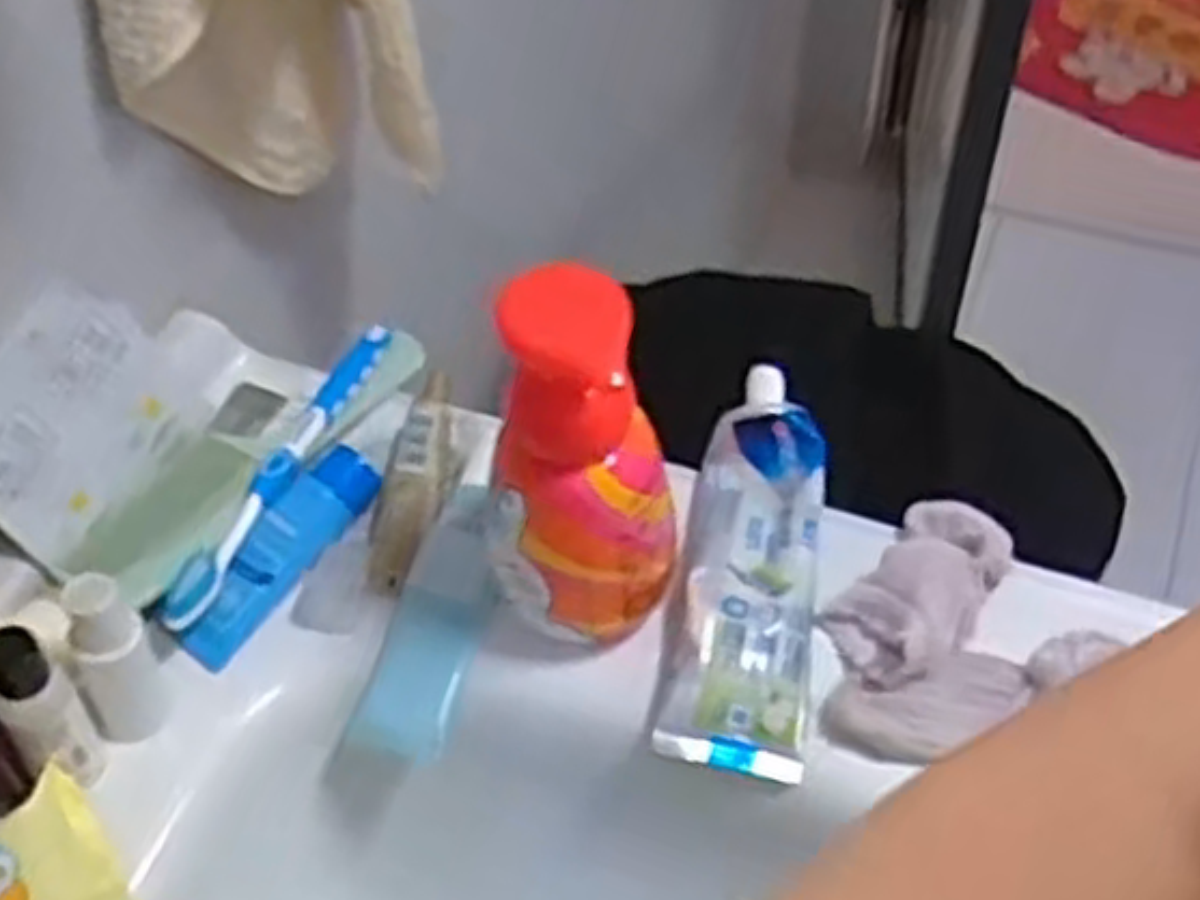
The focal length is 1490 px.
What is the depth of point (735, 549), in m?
0.591
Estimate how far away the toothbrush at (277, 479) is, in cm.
63.7
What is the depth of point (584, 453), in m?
0.521
